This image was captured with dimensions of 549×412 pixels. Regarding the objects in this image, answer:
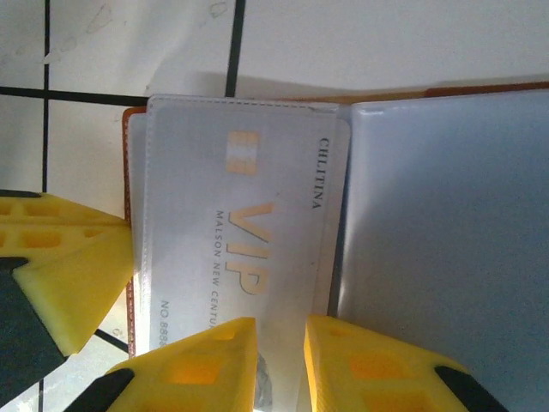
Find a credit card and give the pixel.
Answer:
[240, 223]

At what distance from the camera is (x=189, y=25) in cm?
11.1

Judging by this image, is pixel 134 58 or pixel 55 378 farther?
pixel 55 378

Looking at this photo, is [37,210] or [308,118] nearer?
[308,118]

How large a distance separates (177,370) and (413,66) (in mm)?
87

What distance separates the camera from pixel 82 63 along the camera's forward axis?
137 millimetres

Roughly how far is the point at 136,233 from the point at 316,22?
8.5 centimetres

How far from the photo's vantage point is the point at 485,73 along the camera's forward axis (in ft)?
0.24

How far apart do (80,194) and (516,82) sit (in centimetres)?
15.6

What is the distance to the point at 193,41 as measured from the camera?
0.11 m

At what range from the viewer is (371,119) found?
8.3cm

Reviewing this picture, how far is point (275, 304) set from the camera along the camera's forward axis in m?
0.09

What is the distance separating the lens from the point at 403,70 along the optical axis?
0.08 metres

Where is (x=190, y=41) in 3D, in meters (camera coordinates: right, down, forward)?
(-0.028, -0.055, 0.111)

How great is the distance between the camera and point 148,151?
99 millimetres

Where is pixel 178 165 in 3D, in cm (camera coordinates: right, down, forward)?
(-2.7, -1.3, 9.6)

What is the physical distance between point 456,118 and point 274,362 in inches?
3.13

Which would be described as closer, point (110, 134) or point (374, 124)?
point (374, 124)
